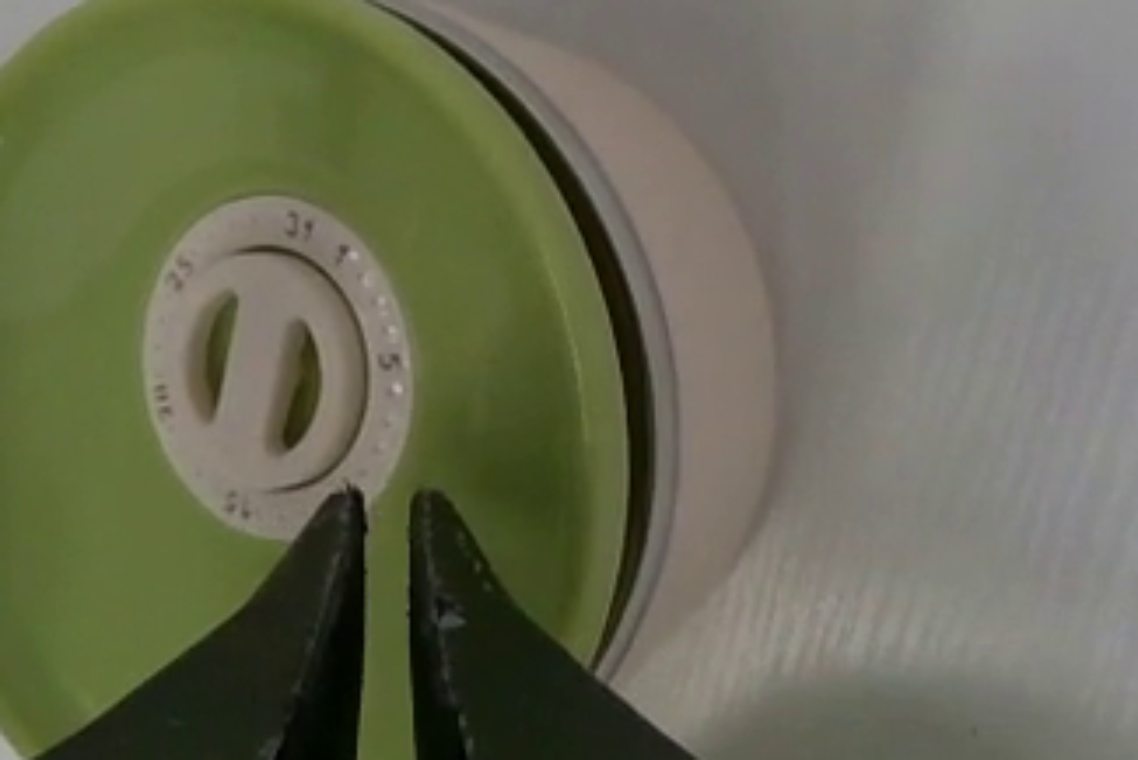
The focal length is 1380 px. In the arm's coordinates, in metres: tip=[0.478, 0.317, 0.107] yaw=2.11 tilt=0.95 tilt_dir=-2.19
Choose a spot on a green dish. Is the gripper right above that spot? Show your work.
Green dish: at (183, 96)
Spot straight below the gripper: (632, 440)
Gap right in the image ≈ -0.035 m
Gap up in the image ≈ 0.048 m
Image right, in the arm's axes = (cos(yaw), sin(yaw)) = (cos(2.11), sin(2.11)) = (-0.513, 0.858)
Image up, in the arm's axes = (-sin(yaw), cos(yaw)) = (-0.858, -0.513)
Move = gap right × image right + gap up × image up = -0.035 × (-0.513, 0.858) + 0.048 × (-0.858, -0.513) = (-0.023, -0.055) m
Target = tip + move = (0.478, 0.317) + (-0.023, -0.055) = (0.455, 0.262) m
Length of the move = √((-0.023)² + (-0.055)²) = 0.060 m
Lined up (within 0.02 m)? 0.060 ≥ 0.02, so no
